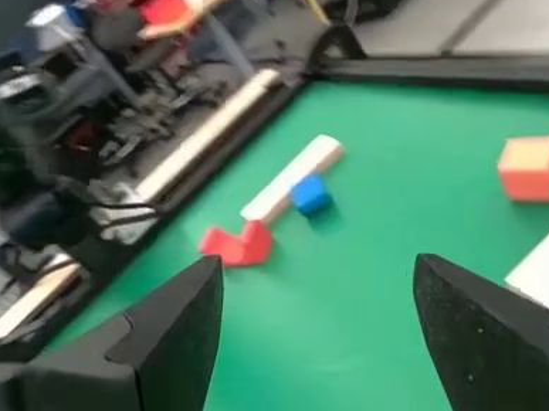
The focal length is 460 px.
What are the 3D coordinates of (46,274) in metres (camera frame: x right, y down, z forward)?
(-0.318, 0.096, 0.637)

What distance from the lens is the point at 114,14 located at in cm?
291.0

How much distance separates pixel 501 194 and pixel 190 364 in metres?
0.298

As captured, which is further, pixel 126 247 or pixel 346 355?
pixel 126 247

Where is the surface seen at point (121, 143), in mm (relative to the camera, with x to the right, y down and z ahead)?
(-1127, -455, 3351)

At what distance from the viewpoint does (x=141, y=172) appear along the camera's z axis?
10.001 ft

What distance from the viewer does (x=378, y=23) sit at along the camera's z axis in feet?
9.434

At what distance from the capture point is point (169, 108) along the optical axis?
3460 millimetres

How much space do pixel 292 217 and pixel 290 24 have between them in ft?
11.569

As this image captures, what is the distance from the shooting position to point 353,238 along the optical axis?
0.372m

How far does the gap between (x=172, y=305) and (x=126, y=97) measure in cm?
360.5

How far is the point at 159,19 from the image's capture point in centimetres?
232.9

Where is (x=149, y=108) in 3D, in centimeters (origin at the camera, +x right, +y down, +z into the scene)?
(-95.4, -74.2, 347.5)

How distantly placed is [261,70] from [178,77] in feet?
2.110

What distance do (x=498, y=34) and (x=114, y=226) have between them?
2.059 metres

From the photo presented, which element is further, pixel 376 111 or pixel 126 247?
pixel 126 247

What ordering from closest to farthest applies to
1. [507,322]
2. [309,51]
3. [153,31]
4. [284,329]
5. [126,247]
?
[507,322] < [284,329] < [126,247] < [309,51] < [153,31]

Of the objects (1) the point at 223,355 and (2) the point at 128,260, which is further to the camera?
(2) the point at 128,260

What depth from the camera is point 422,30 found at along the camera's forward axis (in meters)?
2.466

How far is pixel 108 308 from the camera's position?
0.508 m

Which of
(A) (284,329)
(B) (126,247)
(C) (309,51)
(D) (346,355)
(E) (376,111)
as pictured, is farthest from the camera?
(C) (309,51)

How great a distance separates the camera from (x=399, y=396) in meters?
0.263

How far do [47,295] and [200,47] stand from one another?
279.6cm
